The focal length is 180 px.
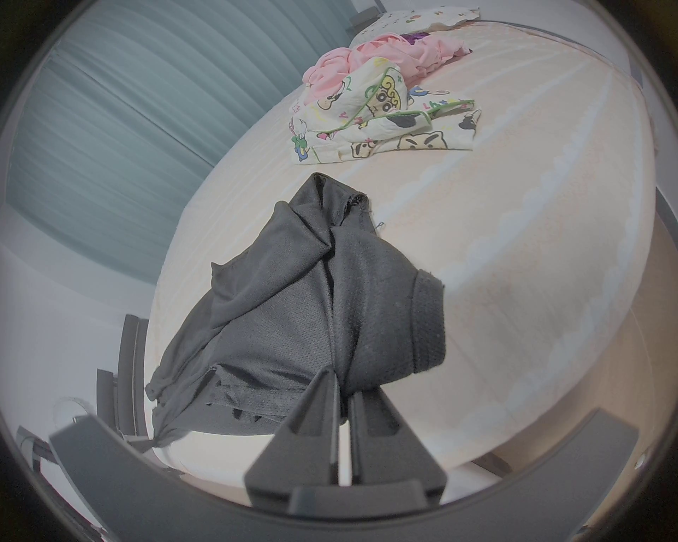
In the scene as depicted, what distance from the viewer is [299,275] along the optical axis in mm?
137

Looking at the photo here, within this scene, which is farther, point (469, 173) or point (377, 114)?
point (377, 114)

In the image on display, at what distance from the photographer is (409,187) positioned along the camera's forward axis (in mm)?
137

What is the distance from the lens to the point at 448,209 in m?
0.113

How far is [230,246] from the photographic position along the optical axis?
27.0 centimetres

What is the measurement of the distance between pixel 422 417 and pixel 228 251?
0.314 m

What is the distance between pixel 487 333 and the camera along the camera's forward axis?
0.077m

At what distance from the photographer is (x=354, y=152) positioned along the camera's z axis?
0.582 ft

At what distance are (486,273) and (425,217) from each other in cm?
5.7

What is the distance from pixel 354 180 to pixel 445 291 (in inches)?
5.43

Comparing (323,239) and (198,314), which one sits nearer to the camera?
(323,239)

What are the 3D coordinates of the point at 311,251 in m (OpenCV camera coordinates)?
(-0.019, -0.015, 0.131)

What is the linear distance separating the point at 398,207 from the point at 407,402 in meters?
0.133

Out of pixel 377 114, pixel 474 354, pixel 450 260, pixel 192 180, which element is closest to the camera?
pixel 474 354

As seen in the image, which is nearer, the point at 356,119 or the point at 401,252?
the point at 401,252

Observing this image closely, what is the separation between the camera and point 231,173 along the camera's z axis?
51.1 cm

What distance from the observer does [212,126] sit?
37.35 inches

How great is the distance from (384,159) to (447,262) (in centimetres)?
12.7

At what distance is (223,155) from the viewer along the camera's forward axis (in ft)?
3.743

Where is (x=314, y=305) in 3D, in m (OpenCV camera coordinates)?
(-0.016, 0.022, 0.122)

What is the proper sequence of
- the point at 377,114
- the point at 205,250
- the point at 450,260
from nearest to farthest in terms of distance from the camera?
the point at 450,260, the point at 377,114, the point at 205,250

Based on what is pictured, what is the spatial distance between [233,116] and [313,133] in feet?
4.744

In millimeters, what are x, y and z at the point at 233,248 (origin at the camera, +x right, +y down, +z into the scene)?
(-164, -37, 262)
